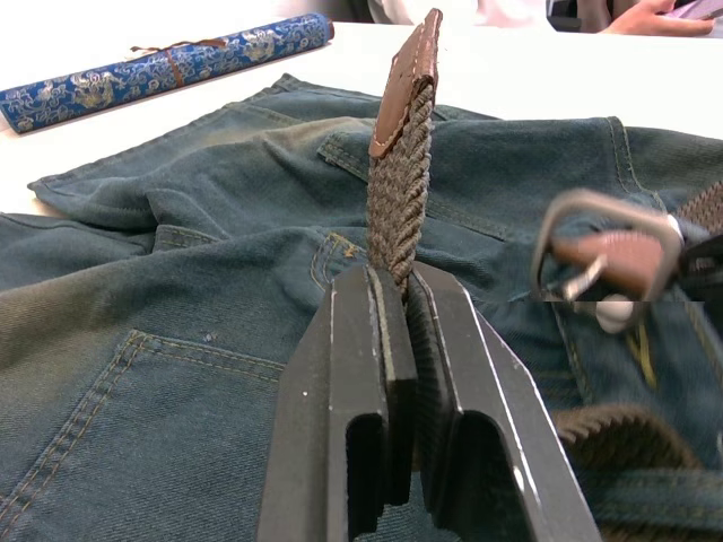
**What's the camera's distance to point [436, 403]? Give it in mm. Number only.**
61

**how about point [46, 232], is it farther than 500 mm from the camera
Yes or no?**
no

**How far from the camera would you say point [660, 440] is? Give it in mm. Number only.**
110

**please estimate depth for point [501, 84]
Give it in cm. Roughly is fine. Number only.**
43

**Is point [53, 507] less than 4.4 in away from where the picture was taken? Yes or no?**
no

